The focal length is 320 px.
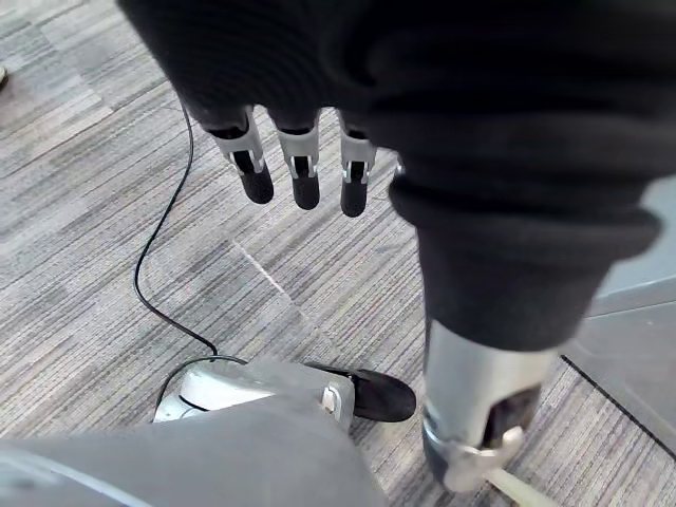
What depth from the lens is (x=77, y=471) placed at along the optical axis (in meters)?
0.12

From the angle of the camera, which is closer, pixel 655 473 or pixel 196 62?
pixel 196 62

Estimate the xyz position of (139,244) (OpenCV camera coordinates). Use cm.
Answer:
(-35.2, -3.2, 54.8)

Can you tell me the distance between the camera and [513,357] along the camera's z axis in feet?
0.21

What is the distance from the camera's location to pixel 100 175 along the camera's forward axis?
581 mm

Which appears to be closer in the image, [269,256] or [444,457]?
[444,457]

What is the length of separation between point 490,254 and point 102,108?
2.664 ft

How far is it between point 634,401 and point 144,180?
888 mm

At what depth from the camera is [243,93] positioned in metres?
0.06

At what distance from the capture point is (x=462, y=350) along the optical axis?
0.07 meters

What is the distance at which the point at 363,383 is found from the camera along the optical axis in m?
0.48

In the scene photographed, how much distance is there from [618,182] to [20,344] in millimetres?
711

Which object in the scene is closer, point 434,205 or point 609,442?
point 434,205

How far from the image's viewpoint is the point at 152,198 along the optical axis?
22.65 inches

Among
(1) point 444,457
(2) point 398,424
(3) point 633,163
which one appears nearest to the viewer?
(3) point 633,163

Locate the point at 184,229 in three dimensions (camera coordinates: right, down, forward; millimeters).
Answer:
(-283, -59, 562)

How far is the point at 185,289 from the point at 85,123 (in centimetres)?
39.6

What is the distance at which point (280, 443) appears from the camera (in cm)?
19.8

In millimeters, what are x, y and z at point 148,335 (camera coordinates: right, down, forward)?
(-312, 114, 506)

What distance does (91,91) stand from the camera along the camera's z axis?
0.63 metres

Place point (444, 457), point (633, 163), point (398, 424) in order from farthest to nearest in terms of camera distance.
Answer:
point (398, 424) > point (444, 457) > point (633, 163)

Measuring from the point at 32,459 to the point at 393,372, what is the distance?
45.6cm

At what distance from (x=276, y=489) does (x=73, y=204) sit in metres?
0.64
